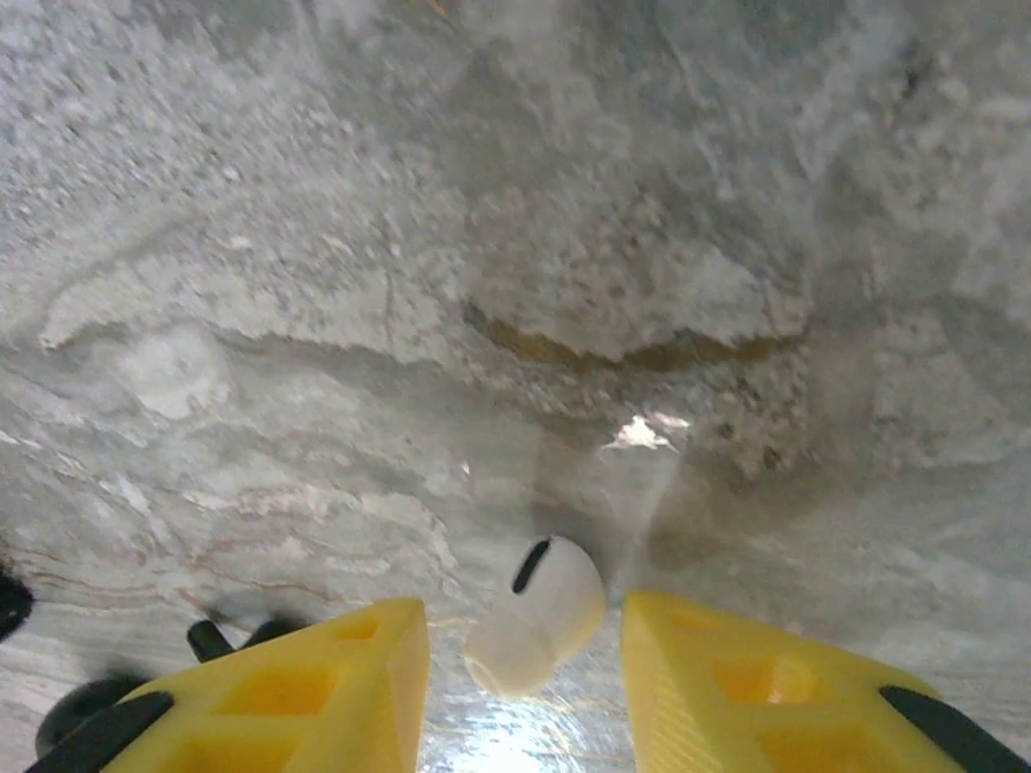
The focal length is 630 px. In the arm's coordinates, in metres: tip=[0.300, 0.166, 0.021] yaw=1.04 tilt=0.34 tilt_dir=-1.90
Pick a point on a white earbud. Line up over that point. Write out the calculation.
White earbud: pixel (550, 611)
Where the gripper would land: (524, 625)
Offset right in the image ≈ 0.003 m
Offset up in the image ≈ 0.004 m
Image right, in the arm's axes = (cos(yaw), sin(yaw)) = (cos(1.04), sin(1.04)) = (0.506, 0.862)
Image up, in the arm's axes = (-sin(yaw), cos(yaw)) = (-0.862, 0.506)
Move = offset right × image right + offset up × image up = 0.003 × (0.506, 0.862) + 0.004 × (-0.862, 0.506) = (-0.002, 0.005) m
New position = tip + move = (0.300, 0.166) + (-0.002, 0.005) = (0.298, 0.171) m
Length of the move = √((-0.002)² + 0.005²) = 0.005 m
Lined up to begin with (within 0.02 m)? 0.005 < 0.02, so yes
